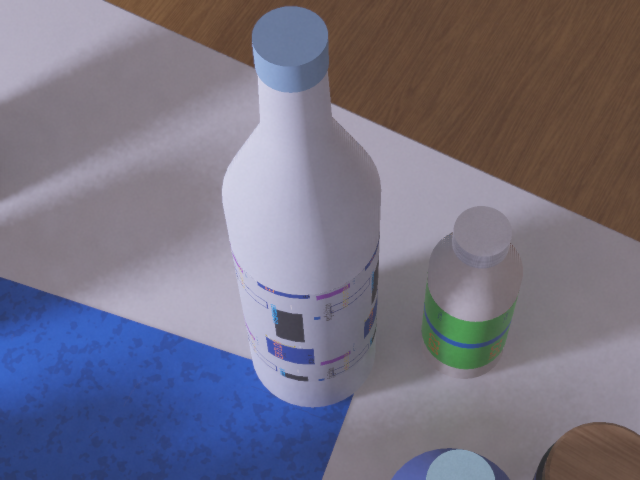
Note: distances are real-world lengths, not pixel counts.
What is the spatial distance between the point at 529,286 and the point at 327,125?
0.927ft

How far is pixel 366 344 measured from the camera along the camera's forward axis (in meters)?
0.673

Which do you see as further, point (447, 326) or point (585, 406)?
point (585, 406)

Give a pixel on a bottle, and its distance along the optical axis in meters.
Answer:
[304, 223], 0.536 meters

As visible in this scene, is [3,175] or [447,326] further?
[3,175]

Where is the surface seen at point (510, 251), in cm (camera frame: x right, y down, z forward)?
(10.1, 0.6, 63.2)

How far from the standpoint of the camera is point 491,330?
66.2cm

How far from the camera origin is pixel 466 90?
1782mm

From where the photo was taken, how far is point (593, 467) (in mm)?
585

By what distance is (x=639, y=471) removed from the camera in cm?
58.4

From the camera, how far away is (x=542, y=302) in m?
0.742

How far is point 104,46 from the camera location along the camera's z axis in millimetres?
850

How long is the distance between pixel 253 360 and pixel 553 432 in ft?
0.598

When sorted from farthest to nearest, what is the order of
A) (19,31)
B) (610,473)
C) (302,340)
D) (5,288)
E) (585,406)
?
(19,31) > (5,288) > (585,406) > (302,340) > (610,473)

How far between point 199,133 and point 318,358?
0.746 ft

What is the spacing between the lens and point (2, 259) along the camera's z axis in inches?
30.20

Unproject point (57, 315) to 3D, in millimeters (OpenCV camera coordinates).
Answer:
(-164, 47, 746)

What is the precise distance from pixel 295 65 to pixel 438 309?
0.235 metres
